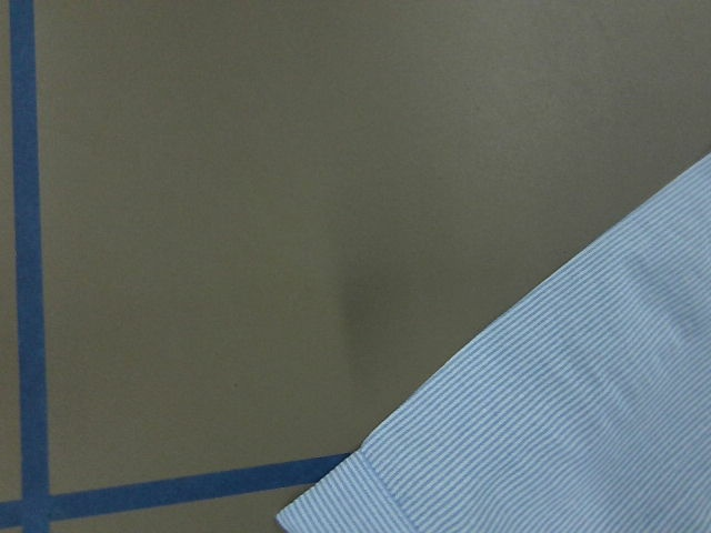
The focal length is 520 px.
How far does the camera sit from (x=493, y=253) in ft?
0.801

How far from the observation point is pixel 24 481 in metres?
0.201

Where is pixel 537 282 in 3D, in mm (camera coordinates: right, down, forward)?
(86, 6, 245)

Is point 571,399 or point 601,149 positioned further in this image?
point 601,149

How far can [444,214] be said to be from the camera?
24.3cm

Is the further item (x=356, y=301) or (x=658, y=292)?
(x=658, y=292)

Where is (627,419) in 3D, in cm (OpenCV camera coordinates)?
(12.5, 6.9, 23.7)

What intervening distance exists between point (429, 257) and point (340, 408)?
0.259ft

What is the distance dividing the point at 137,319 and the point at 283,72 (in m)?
0.129

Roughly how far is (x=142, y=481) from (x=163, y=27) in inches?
7.82

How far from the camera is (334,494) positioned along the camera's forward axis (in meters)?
0.214

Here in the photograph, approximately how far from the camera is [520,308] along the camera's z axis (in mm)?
241

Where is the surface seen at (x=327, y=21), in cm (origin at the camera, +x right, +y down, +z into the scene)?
(-1.4, -12.0, 24.9)

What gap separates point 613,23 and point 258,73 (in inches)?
7.49

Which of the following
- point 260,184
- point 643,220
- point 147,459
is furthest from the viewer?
point 643,220

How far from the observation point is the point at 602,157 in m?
0.261

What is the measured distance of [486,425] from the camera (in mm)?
227

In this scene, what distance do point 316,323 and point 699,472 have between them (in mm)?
192

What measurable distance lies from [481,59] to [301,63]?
3.55 inches

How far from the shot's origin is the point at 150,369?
0.701 feet

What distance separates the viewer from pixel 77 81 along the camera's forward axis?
22.7 cm

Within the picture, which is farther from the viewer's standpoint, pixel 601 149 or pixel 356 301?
pixel 601 149

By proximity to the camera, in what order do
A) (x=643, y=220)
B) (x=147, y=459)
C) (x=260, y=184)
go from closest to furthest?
(x=147, y=459) < (x=260, y=184) < (x=643, y=220)
